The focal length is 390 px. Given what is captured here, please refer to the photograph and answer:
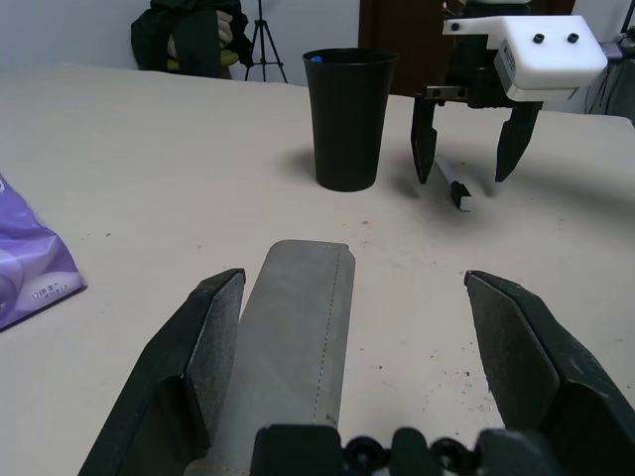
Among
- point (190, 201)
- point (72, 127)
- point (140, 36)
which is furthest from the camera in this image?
point (140, 36)

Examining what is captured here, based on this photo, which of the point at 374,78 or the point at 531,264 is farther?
the point at 374,78

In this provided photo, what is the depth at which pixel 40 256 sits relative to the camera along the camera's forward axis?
0.23 meters

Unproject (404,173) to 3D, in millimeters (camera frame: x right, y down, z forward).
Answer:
(87, -70, 404)

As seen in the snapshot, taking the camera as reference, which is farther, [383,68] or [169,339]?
[383,68]

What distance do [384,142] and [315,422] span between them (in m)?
0.38

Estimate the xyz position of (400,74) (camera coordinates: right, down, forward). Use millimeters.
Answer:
(424, -879, 2058)

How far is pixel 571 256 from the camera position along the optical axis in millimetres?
282

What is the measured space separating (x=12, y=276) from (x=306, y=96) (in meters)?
0.54

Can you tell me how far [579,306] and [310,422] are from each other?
0.19 metres

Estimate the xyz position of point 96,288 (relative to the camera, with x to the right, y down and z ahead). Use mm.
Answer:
(-152, 33, 261)

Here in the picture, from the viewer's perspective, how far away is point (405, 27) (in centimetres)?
192.4

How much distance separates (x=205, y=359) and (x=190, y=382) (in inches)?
0.40

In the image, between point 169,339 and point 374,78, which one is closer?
point 169,339

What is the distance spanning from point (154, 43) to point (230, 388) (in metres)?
1.70

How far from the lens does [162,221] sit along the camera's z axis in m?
0.33

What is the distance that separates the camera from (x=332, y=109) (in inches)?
12.69

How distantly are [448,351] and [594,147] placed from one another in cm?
38.6

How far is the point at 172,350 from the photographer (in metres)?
0.08

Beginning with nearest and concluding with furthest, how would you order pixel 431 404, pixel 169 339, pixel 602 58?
pixel 169 339, pixel 431 404, pixel 602 58

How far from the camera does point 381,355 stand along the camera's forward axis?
0.21 m

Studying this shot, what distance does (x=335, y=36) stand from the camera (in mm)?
2135

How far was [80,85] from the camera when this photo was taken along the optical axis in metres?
0.77
